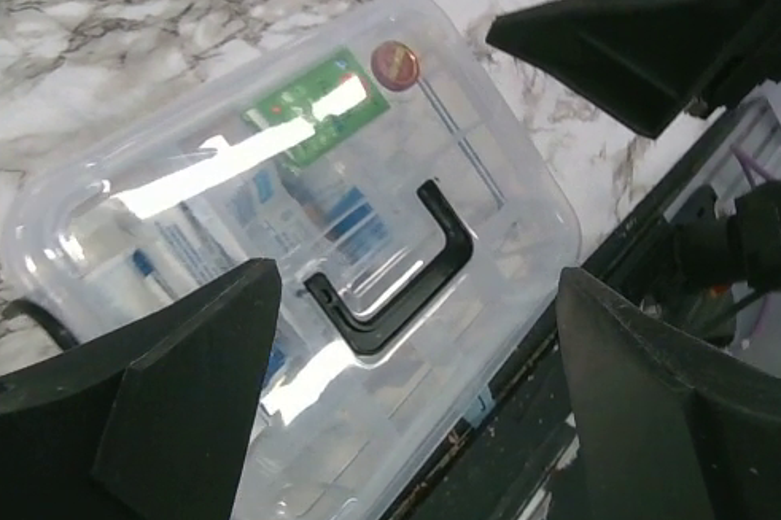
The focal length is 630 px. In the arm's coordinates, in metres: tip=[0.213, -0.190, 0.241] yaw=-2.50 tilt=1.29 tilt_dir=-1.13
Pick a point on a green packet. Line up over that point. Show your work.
Green packet: pixel (336, 97)
Where the gripper would land: (182, 365)
Offset right in the picture ≈ 0.021 m
Offset up in the picture ≈ 0.103 m
Picture right, in the arm's axes = (cos(yaw), sin(yaw)) = (cos(-2.50), sin(-2.50)) = (-0.801, -0.598)
Picture up, in the arm's axes = (-sin(yaw), cos(yaw)) = (0.598, -0.801)
Move = offset right × picture right + offset up × picture up = 0.021 × (-0.801, -0.598) + 0.103 × (0.598, -0.801) = (0.045, -0.095) m
New position = tip + move = (0.213, -0.190) + (0.045, -0.095) = (0.258, -0.285) m
Length of the move = √(0.045² + (-0.095)²) = 0.105 m
Lined up before the move (within 0.02 m)? 0.105 ≥ 0.02, so no
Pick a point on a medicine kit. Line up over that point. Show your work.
Medicine kit: pixel (361, 158)
Where the gripper would land: (182, 365)
Offset right in the picture ≈ 0.035 m
Offset up in the picture ≈ 0.079 m
Picture right, in the arm's axes = (cos(yaw), sin(yaw)) = (cos(-2.50), sin(-2.50)) = (-0.801, -0.598)
Picture up, in the arm's axes = (-sin(yaw), cos(yaw)) = (0.598, -0.801)
Move = offset right × picture right + offset up × picture up = 0.035 × (-0.801, -0.598) + 0.079 × (0.598, -0.801) = (0.019, -0.084) m
New position = tip + move = (0.213, -0.190) + (0.019, -0.084) = (0.232, -0.274) m
Length of the move = √(0.019² + (-0.084)²) = 0.086 m
Lined up before the move (within 0.02 m)? 0.086 ≥ 0.02, so no
